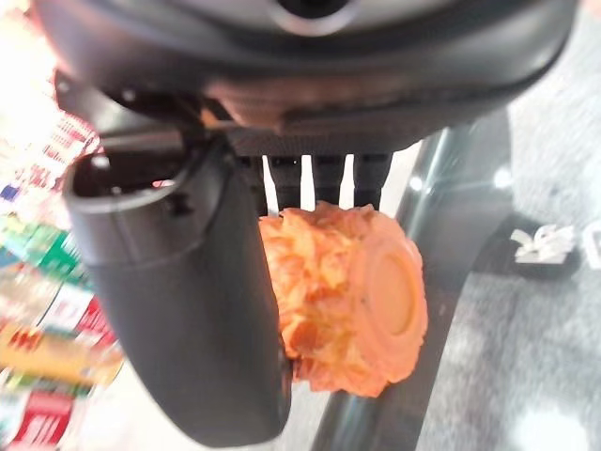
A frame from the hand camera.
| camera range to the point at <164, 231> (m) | 0.045 |
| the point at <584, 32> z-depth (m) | 0.160 |
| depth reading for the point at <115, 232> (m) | 0.044 |
